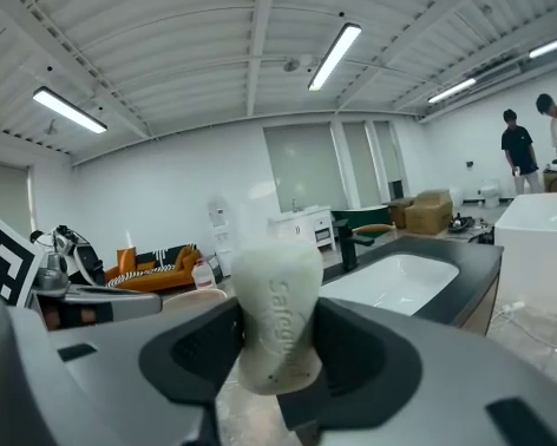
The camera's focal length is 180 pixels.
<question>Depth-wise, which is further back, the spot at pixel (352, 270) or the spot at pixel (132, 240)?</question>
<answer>The spot at pixel (132, 240) is further.</answer>
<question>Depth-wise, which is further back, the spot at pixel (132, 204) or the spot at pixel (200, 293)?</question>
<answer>The spot at pixel (132, 204) is further.</answer>
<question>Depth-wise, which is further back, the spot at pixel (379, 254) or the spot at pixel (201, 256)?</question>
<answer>The spot at pixel (201, 256) is further.</answer>
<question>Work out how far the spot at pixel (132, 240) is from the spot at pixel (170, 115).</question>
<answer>Straight line: 2.25 m.</answer>
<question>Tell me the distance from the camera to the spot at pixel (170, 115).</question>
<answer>Its depth is about 2.33 m.</answer>
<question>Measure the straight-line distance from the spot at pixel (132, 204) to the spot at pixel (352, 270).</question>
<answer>About 3.49 m.</answer>
